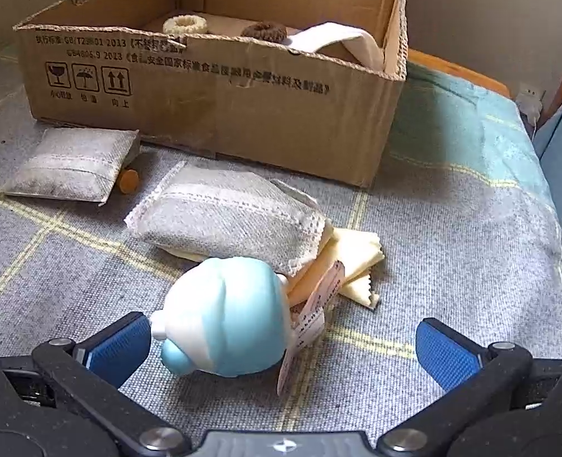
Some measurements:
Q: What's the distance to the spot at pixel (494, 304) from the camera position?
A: 20.4 centimetres.
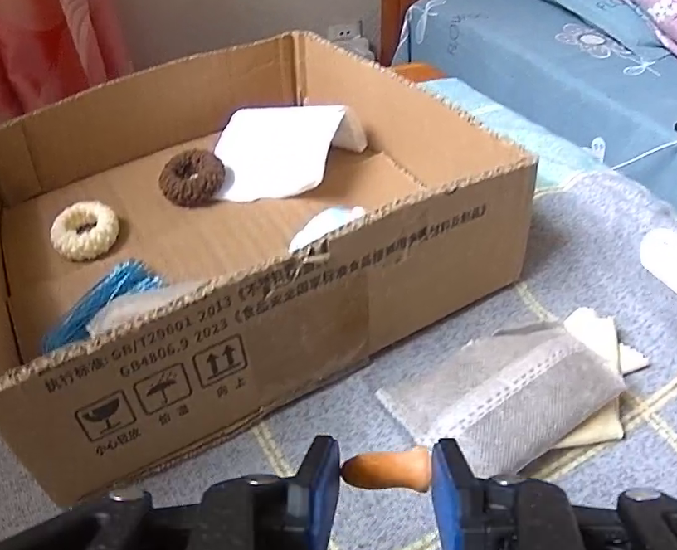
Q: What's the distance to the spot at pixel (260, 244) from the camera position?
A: 32.9 centimetres.
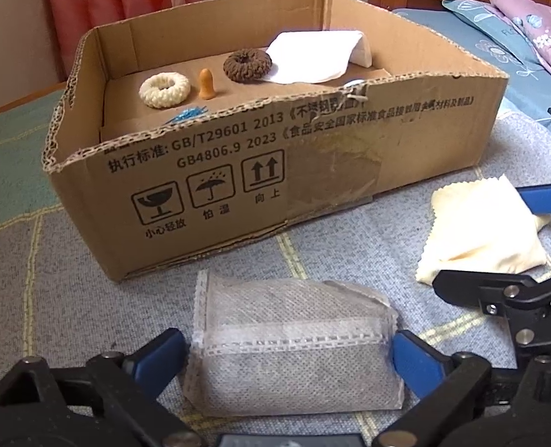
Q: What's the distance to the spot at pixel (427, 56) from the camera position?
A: 24.8 centimetres.
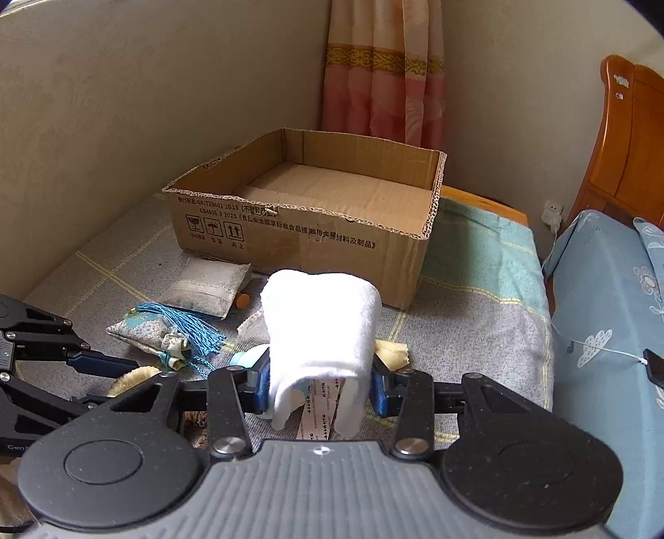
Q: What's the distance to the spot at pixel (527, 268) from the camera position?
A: 31.9 centimetres.
